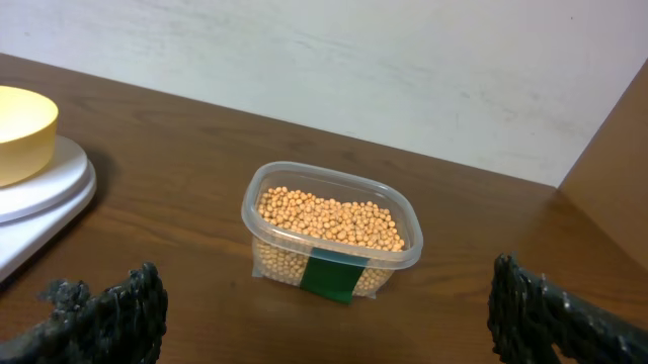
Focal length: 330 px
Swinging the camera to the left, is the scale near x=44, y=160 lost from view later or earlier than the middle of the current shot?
later
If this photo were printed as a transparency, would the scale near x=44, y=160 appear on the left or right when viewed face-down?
right
